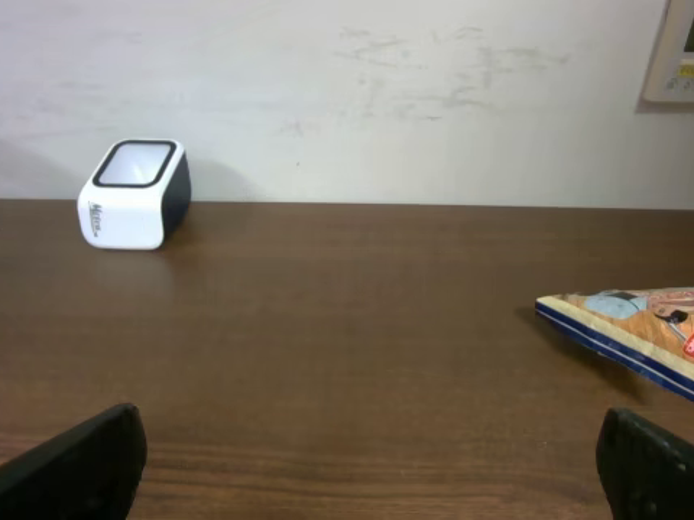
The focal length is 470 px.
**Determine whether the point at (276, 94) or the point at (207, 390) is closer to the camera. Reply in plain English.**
It's the point at (207, 390).

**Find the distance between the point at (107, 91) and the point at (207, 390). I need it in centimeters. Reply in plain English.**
Estimated: 42.8 cm.

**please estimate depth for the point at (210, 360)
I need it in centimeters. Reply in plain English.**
I'd estimate 36.5 cm.

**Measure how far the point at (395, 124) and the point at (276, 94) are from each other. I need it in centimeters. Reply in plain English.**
Close to 14.9 cm.

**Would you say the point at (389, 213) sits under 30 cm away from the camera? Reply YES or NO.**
NO.

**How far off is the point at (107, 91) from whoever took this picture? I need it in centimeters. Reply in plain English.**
About 57.9 cm from the camera.

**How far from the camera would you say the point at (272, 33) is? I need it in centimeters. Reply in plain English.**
53.6 cm from the camera.

